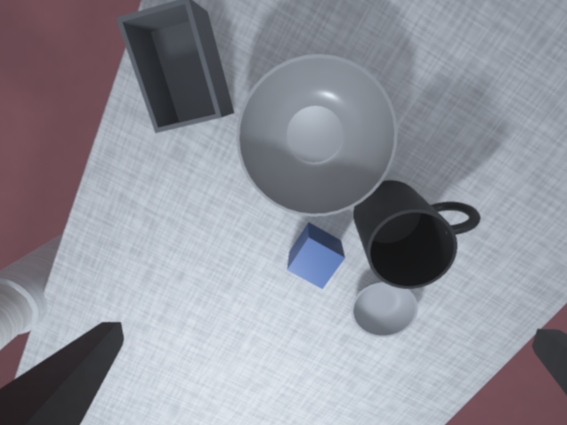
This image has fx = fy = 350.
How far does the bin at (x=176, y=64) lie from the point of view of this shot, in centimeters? 37.1 cm
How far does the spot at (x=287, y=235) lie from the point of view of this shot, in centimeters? 43.2 cm
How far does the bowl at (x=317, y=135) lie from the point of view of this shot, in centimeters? 38.5 cm
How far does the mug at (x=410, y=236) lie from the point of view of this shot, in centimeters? 41.2 cm
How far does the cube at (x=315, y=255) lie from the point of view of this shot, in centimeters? 38.7 cm
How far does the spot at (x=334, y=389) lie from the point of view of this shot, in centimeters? 51.0 cm
